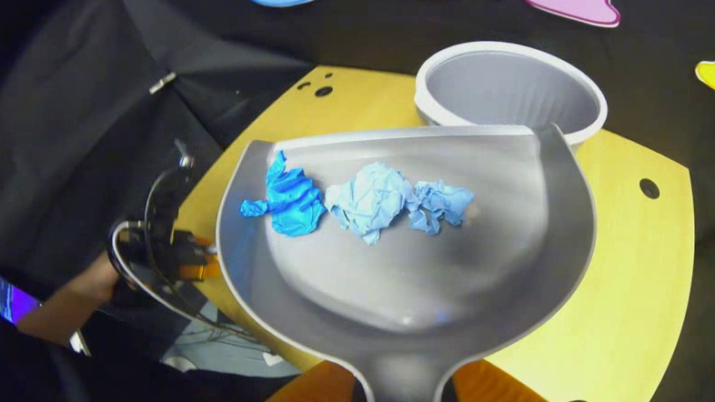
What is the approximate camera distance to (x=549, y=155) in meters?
0.153

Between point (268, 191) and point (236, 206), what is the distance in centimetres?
3.1

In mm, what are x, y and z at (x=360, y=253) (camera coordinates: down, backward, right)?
(35, -170, 2)

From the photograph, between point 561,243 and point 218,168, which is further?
point 218,168

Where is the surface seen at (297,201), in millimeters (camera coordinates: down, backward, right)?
(0, -189, -40)

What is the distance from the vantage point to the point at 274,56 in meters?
0.714

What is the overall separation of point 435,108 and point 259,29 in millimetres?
623

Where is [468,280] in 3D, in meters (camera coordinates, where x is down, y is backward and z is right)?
(0.049, -0.145, 0.060)

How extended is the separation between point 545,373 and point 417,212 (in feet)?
0.879

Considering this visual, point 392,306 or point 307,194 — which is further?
point 307,194

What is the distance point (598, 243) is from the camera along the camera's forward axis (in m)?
0.273

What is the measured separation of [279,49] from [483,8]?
0.542 metres

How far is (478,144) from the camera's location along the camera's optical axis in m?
0.175

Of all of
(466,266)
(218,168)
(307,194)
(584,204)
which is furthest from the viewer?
(218,168)

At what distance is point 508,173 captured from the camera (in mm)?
165

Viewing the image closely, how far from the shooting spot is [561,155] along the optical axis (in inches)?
5.61

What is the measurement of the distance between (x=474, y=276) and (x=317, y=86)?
0.629 m

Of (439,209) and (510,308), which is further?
(439,209)

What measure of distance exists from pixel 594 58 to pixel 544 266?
0.440 m

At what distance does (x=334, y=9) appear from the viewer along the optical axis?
0.478 metres

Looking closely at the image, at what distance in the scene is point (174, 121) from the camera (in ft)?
2.516

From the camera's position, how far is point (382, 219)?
0.172 m

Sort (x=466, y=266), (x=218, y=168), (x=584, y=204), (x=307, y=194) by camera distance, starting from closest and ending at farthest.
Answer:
(x=584, y=204) → (x=466, y=266) → (x=307, y=194) → (x=218, y=168)
